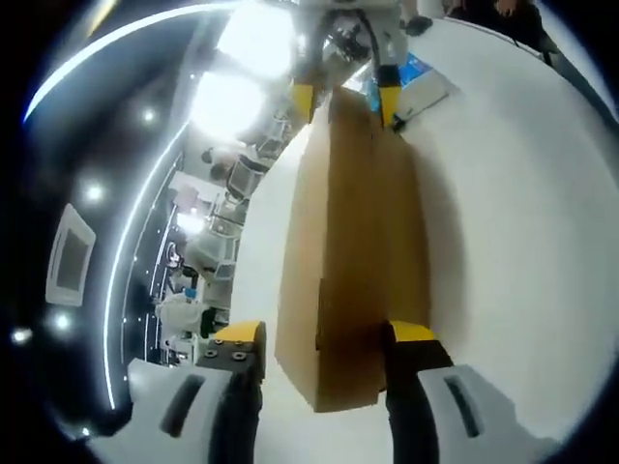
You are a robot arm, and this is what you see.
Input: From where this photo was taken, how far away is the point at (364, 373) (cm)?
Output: Approximately 9.8 cm.
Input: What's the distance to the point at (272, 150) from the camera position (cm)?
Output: Around 302.9 cm.
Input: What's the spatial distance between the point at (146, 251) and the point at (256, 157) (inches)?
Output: The distance is about 126.6 in.
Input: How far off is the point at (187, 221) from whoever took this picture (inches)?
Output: 113.3 in or so.
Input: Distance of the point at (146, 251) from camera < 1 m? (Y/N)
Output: N
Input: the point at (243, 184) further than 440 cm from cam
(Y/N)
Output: N
